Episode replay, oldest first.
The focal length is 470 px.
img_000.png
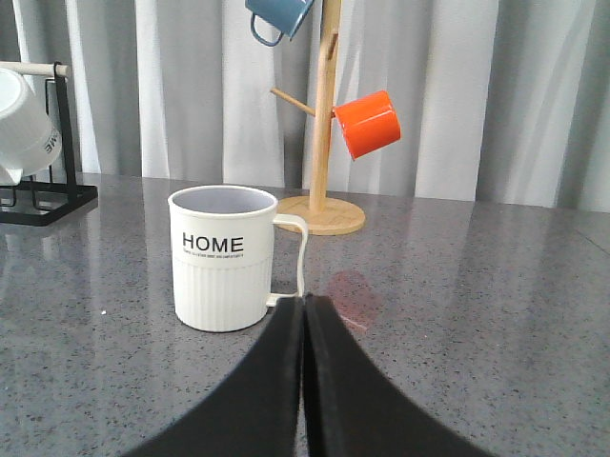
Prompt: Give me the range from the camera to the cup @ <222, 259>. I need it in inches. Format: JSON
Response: {"result_in": 13.2}

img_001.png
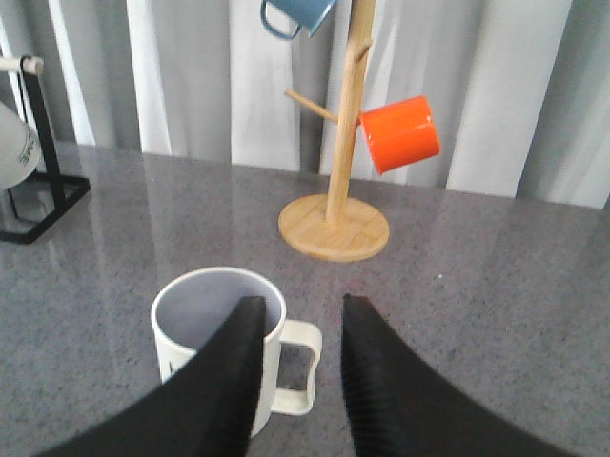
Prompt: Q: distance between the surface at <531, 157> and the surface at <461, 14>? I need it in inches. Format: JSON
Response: {"result_in": 8.5}

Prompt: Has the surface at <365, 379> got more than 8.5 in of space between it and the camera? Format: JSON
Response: {"result": false}

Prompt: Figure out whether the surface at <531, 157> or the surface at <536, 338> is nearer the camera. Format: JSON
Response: {"result": "surface at <536, 338>"}

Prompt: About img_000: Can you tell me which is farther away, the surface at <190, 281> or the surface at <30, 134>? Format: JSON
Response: {"result": "surface at <30, 134>"}

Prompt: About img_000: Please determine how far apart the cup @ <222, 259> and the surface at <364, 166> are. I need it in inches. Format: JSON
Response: {"result_in": 18.1}

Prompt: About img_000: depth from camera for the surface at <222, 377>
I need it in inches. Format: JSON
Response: {"result_in": 12.3}

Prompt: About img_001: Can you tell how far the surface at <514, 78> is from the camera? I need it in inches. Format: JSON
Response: {"result_in": 22.4}

